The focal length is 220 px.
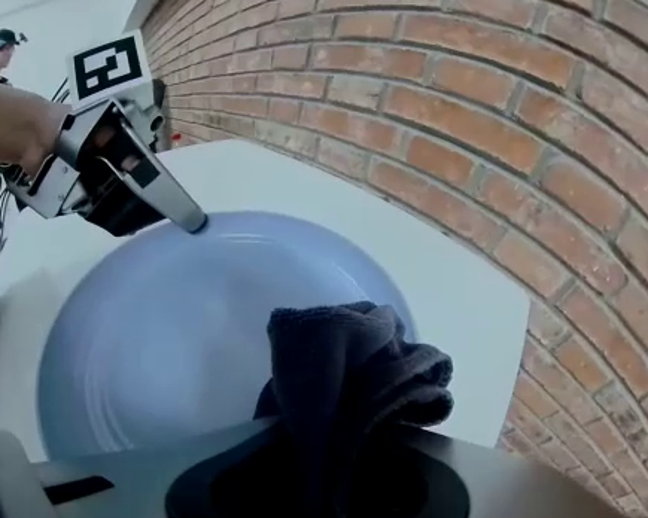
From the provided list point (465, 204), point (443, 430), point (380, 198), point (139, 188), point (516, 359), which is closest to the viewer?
point (443, 430)

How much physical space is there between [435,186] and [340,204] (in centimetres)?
14.7

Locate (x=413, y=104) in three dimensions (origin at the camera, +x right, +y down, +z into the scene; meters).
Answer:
(0.128, -0.230, 0.298)

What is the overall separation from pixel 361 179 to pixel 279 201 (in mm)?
163

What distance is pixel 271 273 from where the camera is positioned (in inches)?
7.48

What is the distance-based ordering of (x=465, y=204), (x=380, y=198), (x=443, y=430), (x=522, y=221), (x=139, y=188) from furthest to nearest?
(x=380, y=198)
(x=465, y=204)
(x=522, y=221)
(x=139, y=188)
(x=443, y=430)

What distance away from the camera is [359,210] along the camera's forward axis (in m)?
0.351

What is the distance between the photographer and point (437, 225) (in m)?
0.339

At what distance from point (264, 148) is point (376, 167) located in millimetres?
324

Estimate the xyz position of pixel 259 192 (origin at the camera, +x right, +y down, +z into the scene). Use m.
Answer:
(-0.103, -0.109, 0.361)

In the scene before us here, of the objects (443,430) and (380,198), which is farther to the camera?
(380,198)

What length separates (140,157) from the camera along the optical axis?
144 millimetres

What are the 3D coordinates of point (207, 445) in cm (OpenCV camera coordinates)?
(-4.1, 6.3, 5.6)

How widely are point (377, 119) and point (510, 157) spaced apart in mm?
205

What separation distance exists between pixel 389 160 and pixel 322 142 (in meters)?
0.153

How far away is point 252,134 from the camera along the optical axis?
0.585 meters

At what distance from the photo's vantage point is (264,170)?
0.436 metres

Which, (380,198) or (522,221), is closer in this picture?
(522,221)

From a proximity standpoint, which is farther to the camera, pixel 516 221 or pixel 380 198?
pixel 380 198

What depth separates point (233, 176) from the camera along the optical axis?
39.9 centimetres

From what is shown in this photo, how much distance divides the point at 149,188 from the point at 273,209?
0.180 meters

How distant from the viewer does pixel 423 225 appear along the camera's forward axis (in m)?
0.347

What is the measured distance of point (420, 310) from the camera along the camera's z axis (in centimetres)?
20.6
